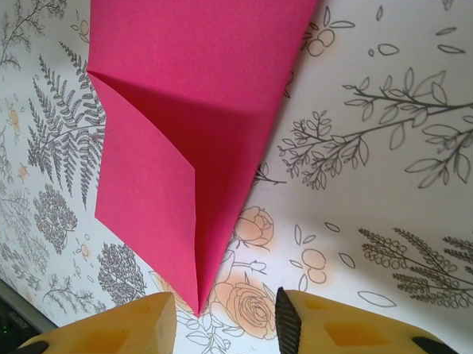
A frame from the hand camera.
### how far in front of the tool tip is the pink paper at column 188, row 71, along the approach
2.1 in

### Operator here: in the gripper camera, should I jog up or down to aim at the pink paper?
up

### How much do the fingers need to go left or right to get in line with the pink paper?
left by 0.6 in

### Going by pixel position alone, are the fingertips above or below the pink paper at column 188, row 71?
below

